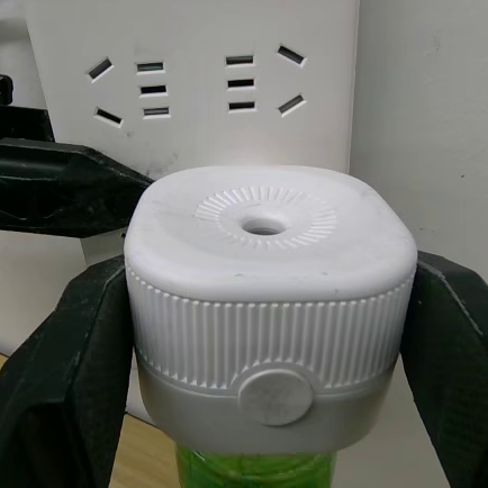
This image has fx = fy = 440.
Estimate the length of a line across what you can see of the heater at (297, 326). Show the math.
Actual size ≈ 5.0 cm
Opposite edges: (133, 326), (403, 326)
Apparent size = 403 - 133 = 270 px
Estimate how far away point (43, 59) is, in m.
0.114
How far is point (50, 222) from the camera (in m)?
0.125
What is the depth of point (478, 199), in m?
0.165
